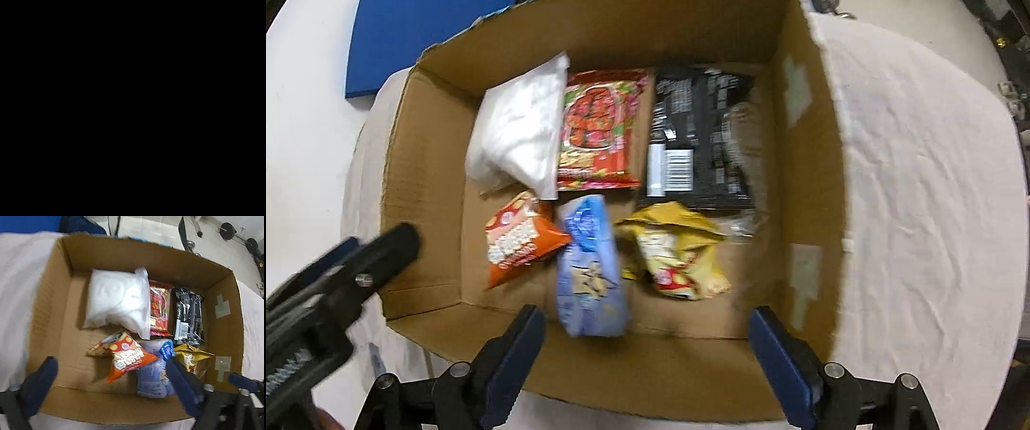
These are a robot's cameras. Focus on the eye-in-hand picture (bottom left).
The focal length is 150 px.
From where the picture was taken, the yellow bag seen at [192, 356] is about 23.5 centimeters away.
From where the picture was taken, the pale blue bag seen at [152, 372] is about 21.7 centimeters away.
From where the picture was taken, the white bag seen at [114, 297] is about 21.3 centimeters away.
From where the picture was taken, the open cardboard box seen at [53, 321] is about 20.7 centimeters away.
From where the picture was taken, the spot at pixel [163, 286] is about 28.9 centimeters away.
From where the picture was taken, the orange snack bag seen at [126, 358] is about 20.7 centimeters away.
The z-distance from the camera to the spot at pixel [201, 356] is 23.1 centimeters.
